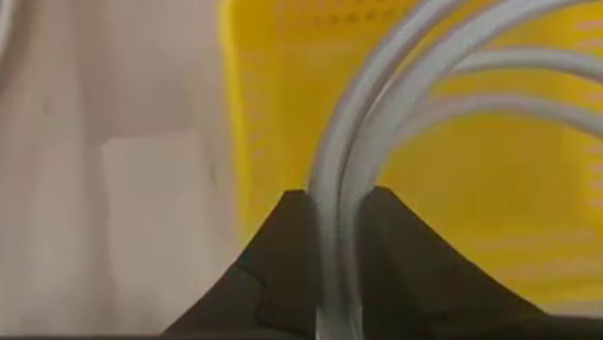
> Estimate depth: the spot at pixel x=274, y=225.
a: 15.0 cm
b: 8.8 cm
b
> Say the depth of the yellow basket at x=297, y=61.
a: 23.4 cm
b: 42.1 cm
a
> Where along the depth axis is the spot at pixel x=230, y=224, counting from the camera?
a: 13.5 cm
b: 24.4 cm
b
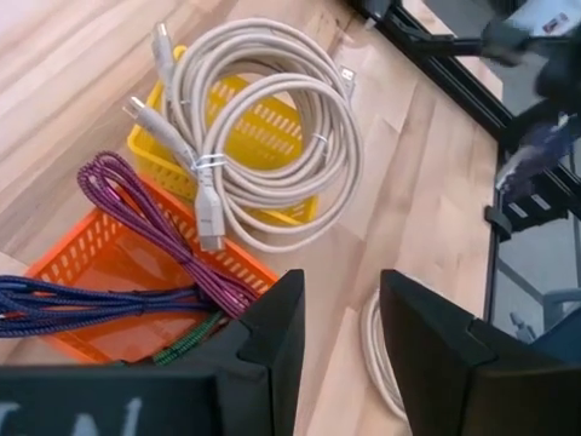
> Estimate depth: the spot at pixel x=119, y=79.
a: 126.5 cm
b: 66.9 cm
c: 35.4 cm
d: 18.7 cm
c
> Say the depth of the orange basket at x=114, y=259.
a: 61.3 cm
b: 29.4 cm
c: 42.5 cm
b
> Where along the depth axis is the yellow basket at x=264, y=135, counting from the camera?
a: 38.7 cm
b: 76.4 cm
a
